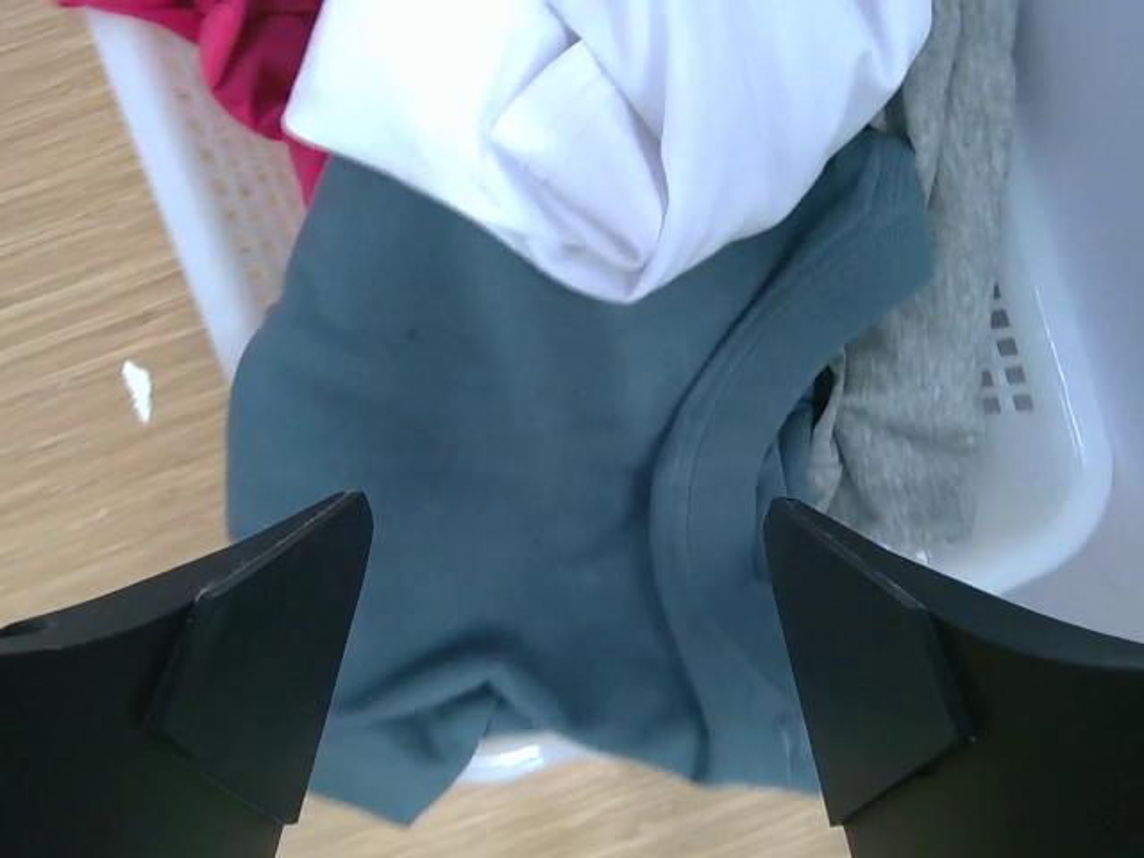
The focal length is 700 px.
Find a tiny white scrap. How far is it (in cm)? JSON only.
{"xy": [136, 379], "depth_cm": 32.5}
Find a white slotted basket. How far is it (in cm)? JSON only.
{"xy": [224, 186], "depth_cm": 23.2}
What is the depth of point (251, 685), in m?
0.097
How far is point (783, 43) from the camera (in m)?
0.187
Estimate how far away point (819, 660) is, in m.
0.117
